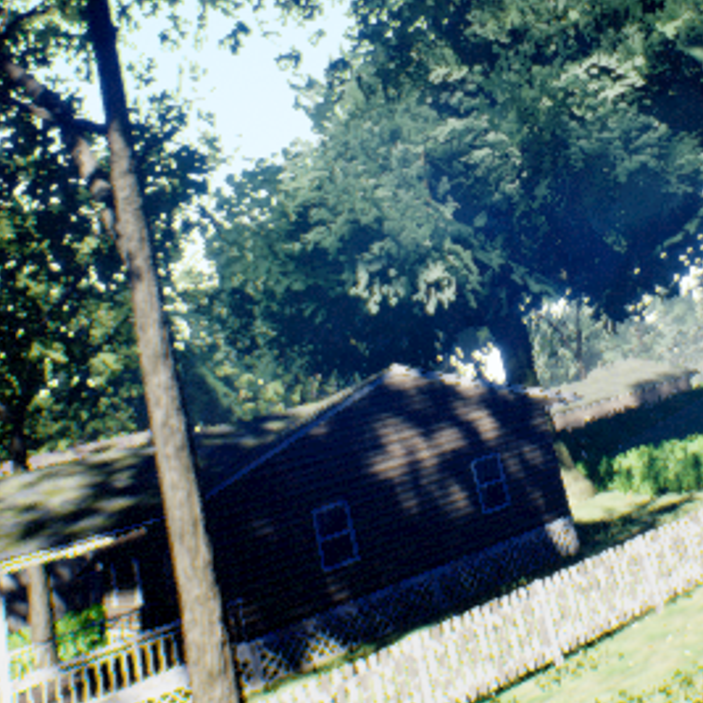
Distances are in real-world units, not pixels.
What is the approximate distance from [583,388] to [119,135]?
6414 cm

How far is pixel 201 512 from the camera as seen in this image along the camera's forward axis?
15.5 meters

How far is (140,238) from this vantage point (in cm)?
1557

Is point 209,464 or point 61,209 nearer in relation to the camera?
point 61,209

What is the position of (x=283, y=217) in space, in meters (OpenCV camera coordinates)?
(-2.62, -5.54, 34.96)

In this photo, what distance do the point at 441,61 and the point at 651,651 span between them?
91.5ft

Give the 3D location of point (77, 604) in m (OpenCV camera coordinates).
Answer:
(-15.30, 14.07, 59.48)

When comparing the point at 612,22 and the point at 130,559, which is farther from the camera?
the point at 130,559

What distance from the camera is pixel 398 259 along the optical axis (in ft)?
104

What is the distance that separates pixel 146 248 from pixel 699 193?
22395 mm

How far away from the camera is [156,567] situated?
105 feet

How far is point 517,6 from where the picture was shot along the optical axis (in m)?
32.1

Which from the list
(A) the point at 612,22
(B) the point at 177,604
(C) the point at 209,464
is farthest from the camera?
(A) the point at 612,22

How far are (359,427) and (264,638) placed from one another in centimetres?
556

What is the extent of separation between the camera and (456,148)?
34.0 m

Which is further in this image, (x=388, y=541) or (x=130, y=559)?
(x=130, y=559)

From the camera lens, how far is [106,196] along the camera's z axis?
16298 millimetres

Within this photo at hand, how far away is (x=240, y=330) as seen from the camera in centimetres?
4436

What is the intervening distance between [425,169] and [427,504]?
45.6ft

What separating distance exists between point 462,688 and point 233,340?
3072cm

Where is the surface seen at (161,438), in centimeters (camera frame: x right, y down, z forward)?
(-293, 124, 1553)

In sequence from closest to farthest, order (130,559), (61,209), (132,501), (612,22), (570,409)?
(61,209) → (132,501) → (612,22) → (130,559) → (570,409)

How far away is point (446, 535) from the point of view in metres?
25.8
